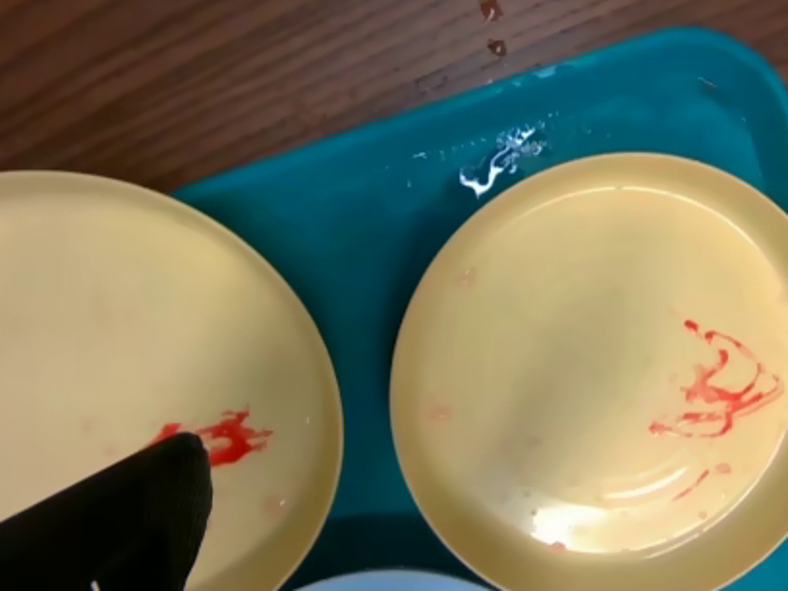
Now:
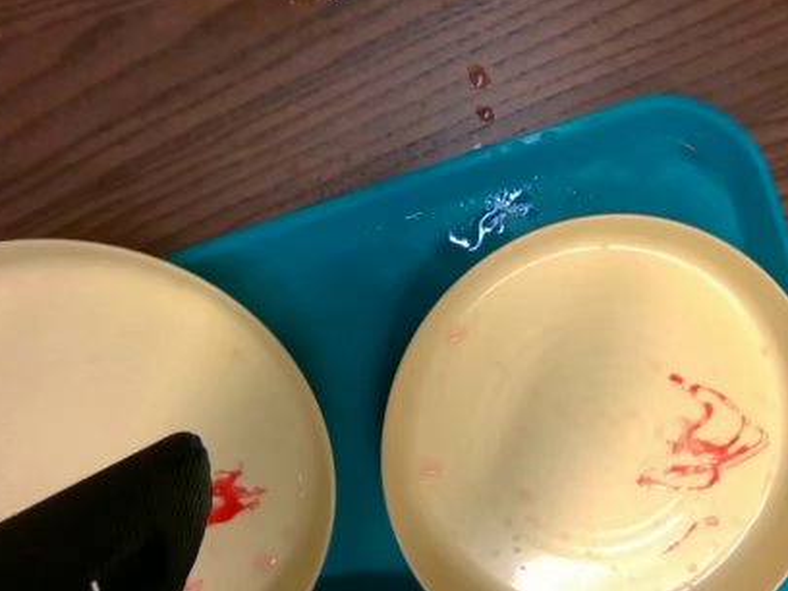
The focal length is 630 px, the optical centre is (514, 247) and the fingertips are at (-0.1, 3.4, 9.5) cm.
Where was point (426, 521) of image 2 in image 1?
[436, 465]
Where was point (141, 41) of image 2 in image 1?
out of view
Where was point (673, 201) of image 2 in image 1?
[692, 141]
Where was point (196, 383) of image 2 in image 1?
[201, 324]
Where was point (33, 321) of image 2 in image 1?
[33, 258]
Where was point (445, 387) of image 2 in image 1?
[455, 330]
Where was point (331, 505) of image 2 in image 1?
[339, 447]
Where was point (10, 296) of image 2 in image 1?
[8, 232]
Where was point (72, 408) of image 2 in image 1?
[76, 349]
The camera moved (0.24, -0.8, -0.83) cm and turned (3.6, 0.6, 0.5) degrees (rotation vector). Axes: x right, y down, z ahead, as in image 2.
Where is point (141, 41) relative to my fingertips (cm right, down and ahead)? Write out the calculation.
Match in image 1: out of view, so can't triangulate
Depth by eye ≈ 24.8 cm
Right of the camera ≈ -14.9 cm
Down from the camera ≈ -8.2 cm
Offset = (right, down, depth) − fingertips = (-14.9, -8.2, 24.8) − (-0.1, 3.4, 9.5) = (-14.8, -11.6, 15.3) cm
Between the fingers? no
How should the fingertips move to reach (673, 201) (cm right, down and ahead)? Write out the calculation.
Match in image 1: (692, 141)
Lens distortion: small
Corrected for the turn = (692, 141) rotated by (-3.6, -0.6, -0.5) degrees = (683, 180)
Shift in y = 180 − 201 = -21 px
Pixels from centre = 180 − 247 = -67 px
Depth = (focal length × move down − pixels from centre × move ahead) ÷ shift = (630 × (-0.8) − (-67) × (-0.83)) ÷ (-21) = (-504 − 55.61) ÷ (-21) = -559.61 ÷ (-21) = 26.6 cm
Right of the camera = (x − centre x) × depth ÷ focal length = (673 − 514) × 26.6 ÷ 630 = 6.7 cm
Down from the camera = (y − centre y) × depth ÷ focal length = (201 − 247) × 26.6 ÷ 630 = -1.9 cm
Offset = (right, down, depth) − fingertips = (6.7, -1.9, 26.6) − (-0.1, 3.4, 9.5) = (6.8, -5.3, 17.1) cm
Between the fingers? no
